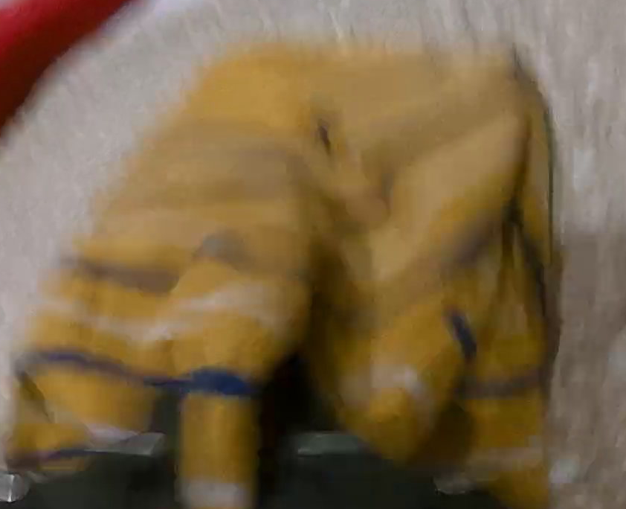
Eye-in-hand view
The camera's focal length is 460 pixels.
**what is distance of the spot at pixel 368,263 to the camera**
15.6 cm.

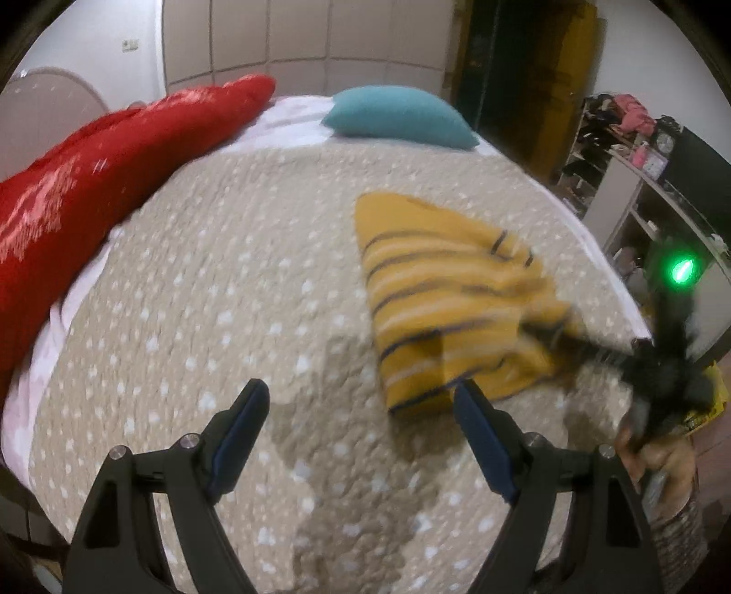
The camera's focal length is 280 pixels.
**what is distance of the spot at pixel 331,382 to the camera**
23.1 cm.

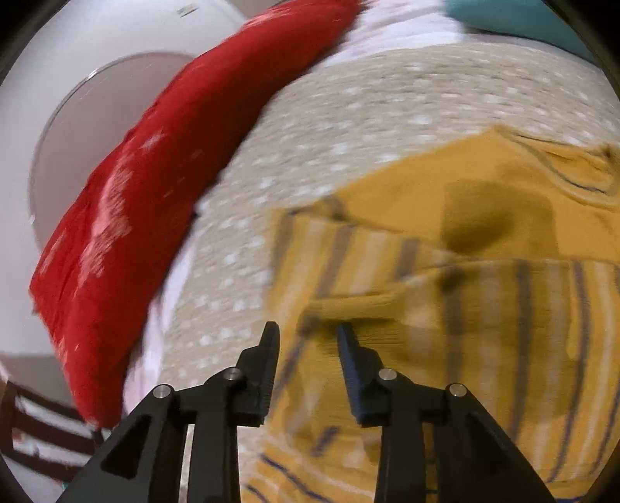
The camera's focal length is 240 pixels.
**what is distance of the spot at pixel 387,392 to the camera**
6.9 cm.

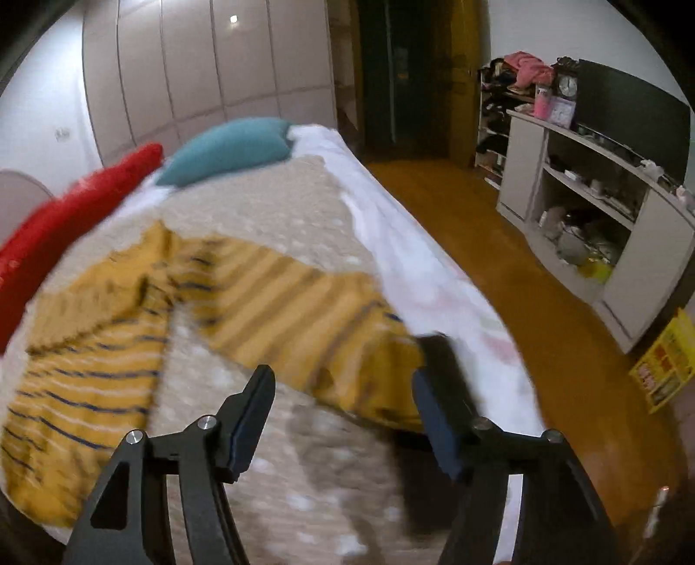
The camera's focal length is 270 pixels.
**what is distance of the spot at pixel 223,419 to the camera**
7.4 cm.

